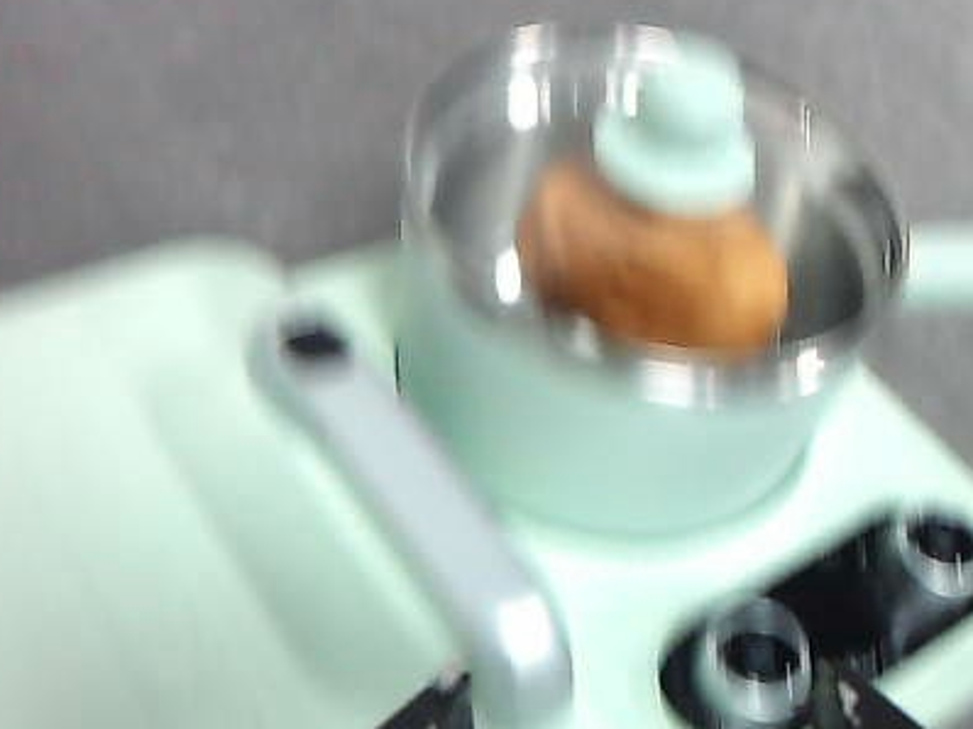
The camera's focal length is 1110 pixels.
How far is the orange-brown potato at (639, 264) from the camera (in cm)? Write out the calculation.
Physical size ≈ 9.0 cm
Edges: (519, 231), (788, 305)
Apparent size = √((788 - 519)² + (305 - 231)²) = 279 px
Depth = focal length · physical size / apparent size = 1110 · 9.0 / 279 = 35.8 cm
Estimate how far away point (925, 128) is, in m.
0.647
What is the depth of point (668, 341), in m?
0.335
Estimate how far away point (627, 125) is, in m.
0.326
